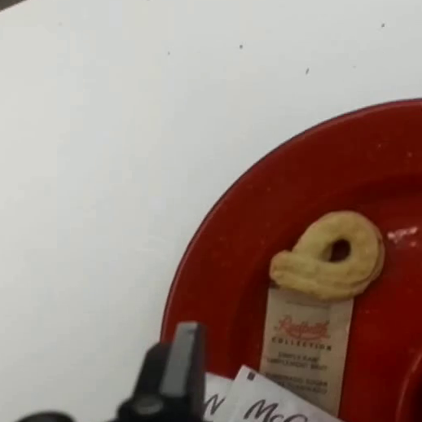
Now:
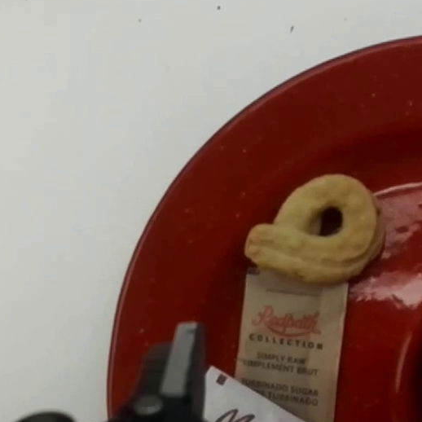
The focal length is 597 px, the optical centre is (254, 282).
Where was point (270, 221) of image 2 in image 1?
[290, 249]
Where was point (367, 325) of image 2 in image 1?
[369, 331]
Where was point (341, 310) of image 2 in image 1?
[347, 320]
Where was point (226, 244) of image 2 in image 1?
[252, 266]
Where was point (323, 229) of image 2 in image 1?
[333, 255]
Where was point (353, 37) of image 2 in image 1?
[361, 83]
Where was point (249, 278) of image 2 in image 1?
[271, 291]
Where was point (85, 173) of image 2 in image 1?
[125, 192]
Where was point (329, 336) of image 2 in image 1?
[337, 340]
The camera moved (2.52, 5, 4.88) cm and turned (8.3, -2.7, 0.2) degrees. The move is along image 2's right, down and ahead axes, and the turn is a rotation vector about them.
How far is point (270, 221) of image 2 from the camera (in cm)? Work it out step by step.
Same point in image 1: (290, 249)
Lens distortion: small
Corrected for the turn = (290, 249) rotated by (-8.3, 2.7, -0.2) degrees = (319, 336)
Disparity in y = 336 - 221 = 115 px
Pixels from centre = 336 - 282 = 54 px
Depth = (focal length * move down - pixels from centre * move ahead) / disparity = (597 * 5 - 54 * 4.88) / 115 = (2985 - 263.52) / 115 = 2721.48 / 115 = 23.7 cm
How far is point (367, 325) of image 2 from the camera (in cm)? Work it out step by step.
Same point in image 1: (369, 331)
Lens distortion: small
Corrected for the turn = (369, 331) rotated by (-8.3, 2.7, -0.2) degrees = (402, 420)
Disparity in y = 420 - 325 = 95 px
Pixels from centre = 420 - 282 = 138 px
Depth = (focal length * move down - pixels from centre * move ahead) / disparity = (597 * 5 - 138 * 4.88) / 95 = (2985 - 673.44) / 95 = 2311.56 / 95 = 24.3 cm
